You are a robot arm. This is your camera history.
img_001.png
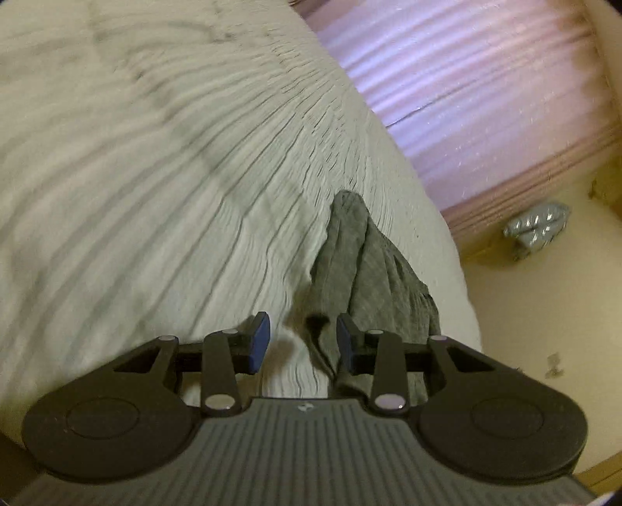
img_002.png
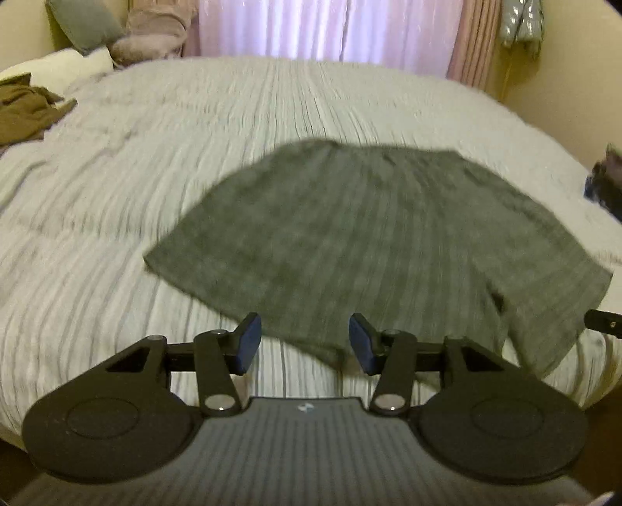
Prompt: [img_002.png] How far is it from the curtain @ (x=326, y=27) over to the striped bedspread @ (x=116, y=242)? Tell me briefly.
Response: 1881mm

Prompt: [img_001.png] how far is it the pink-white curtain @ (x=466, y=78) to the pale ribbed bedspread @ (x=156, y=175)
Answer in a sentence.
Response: My estimate is 2039mm.

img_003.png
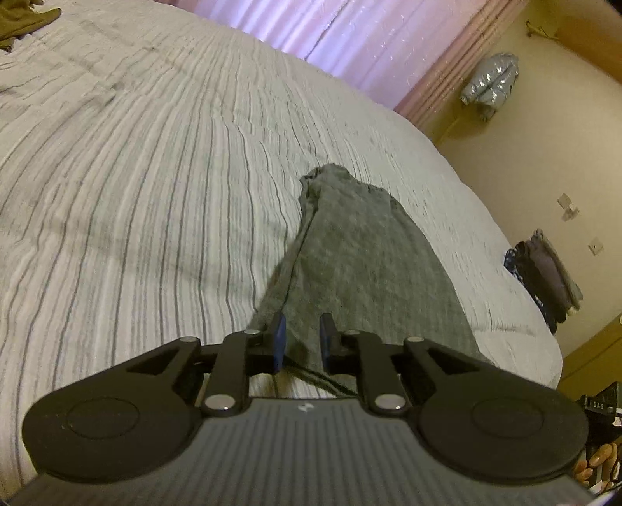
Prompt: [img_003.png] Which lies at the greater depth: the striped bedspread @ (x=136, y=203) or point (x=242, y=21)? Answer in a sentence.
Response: Point (x=242, y=21) is the farther one.

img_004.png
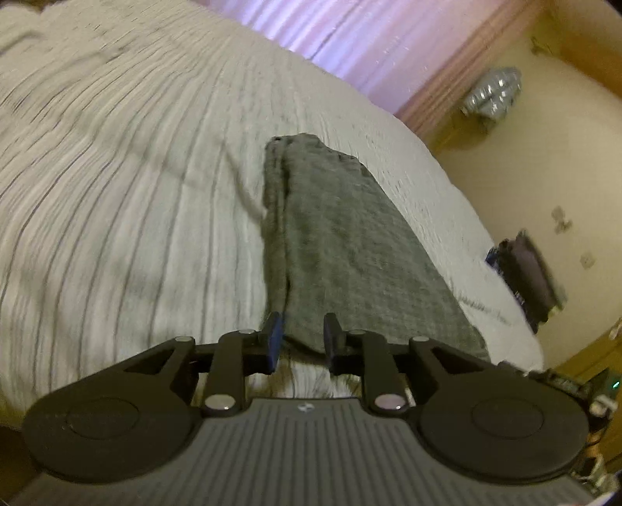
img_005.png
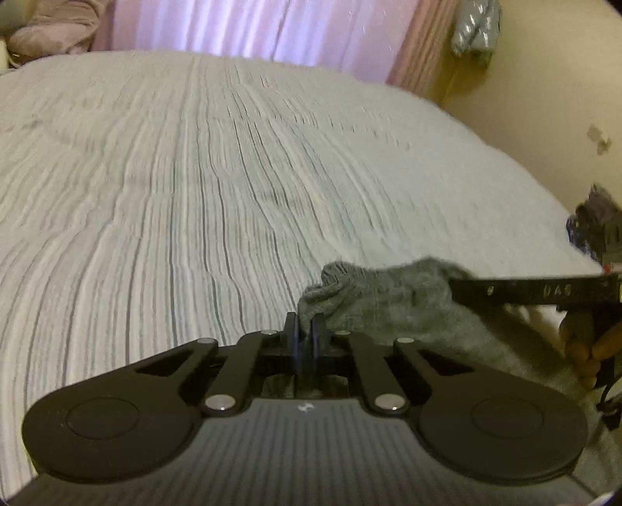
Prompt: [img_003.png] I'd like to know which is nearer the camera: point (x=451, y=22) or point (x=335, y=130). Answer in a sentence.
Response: Point (x=335, y=130) is nearer the lens.

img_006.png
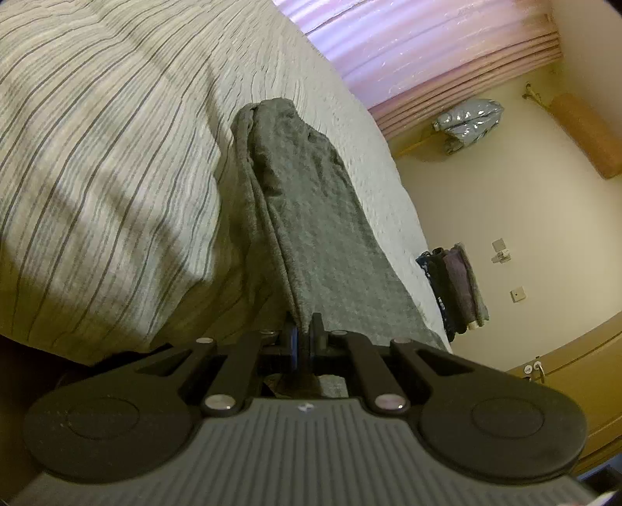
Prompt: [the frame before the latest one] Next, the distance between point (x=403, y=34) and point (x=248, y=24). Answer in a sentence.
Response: The distance is about 985mm.

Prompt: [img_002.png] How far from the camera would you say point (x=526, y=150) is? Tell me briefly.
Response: 622mm, roughly.

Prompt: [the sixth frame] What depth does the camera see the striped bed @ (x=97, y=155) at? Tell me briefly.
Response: Somewhere near 124mm.

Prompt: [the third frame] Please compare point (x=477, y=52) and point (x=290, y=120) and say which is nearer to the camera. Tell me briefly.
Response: Going with point (x=290, y=120).

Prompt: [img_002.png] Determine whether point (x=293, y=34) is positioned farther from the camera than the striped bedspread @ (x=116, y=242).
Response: yes

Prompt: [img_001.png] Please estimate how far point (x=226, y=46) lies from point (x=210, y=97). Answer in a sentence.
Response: That's roughly 137mm.

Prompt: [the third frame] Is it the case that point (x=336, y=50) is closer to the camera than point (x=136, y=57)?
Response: no

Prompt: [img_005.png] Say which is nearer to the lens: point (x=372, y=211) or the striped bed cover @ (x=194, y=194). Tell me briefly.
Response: Should be the striped bed cover @ (x=194, y=194).

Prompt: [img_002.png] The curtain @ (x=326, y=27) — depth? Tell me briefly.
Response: Approximately 1458mm.

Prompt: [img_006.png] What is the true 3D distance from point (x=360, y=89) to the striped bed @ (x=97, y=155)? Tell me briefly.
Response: approx 2216mm

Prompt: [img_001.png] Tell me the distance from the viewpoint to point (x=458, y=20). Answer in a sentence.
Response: It's 1218mm away.

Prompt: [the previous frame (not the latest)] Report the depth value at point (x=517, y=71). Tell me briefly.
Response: Maybe 1327mm.

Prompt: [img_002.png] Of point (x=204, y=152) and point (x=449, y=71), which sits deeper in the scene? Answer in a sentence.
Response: Point (x=449, y=71) is further away.

